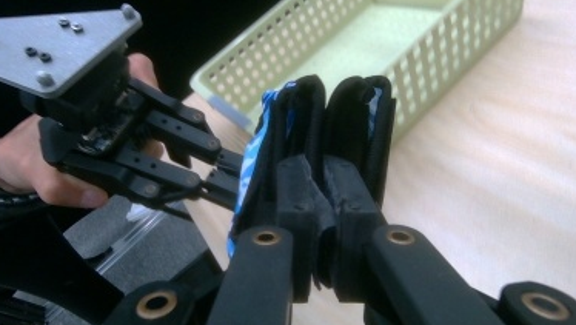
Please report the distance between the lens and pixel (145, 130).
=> 20.5 centimetres
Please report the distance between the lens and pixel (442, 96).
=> 30.8 centimetres
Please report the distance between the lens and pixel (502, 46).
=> 31.7 centimetres
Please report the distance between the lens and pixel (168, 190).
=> 18.6 centimetres
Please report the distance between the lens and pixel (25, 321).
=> 126.8 centimetres
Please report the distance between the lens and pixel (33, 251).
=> 42.7 centimetres
